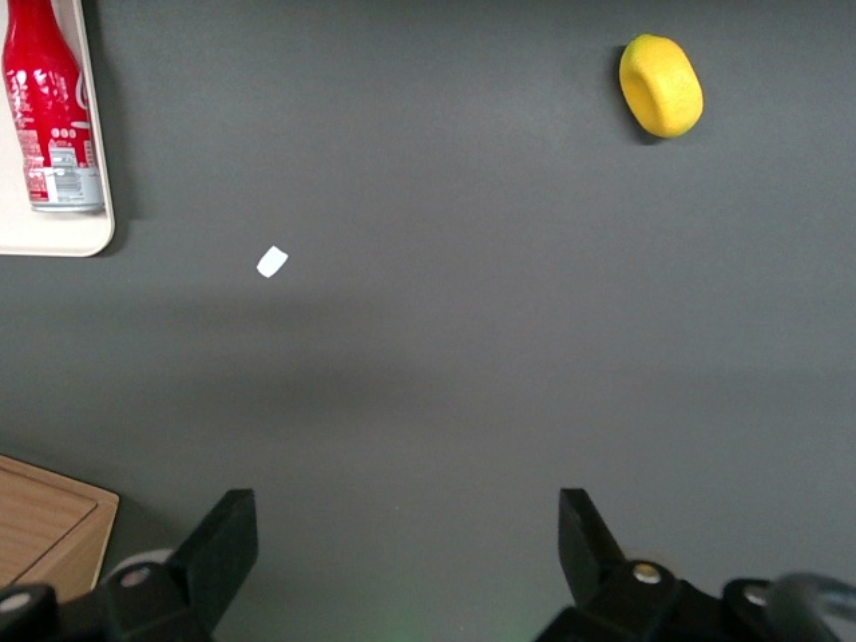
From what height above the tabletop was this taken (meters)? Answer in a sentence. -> The lens's height over the tabletop is 0.482m.
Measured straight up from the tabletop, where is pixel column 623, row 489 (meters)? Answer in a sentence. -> Relative to the tabletop, the height of pixel column 623, row 489 is 0.000m.
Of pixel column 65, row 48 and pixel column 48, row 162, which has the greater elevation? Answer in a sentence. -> The one that's higher is pixel column 48, row 162.
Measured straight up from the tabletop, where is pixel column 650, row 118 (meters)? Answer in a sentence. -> Pixel column 650, row 118 is 0.026m above the tabletop.
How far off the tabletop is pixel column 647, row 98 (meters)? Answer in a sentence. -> Relative to the tabletop, the height of pixel column 647, row 98 is 0.030m.
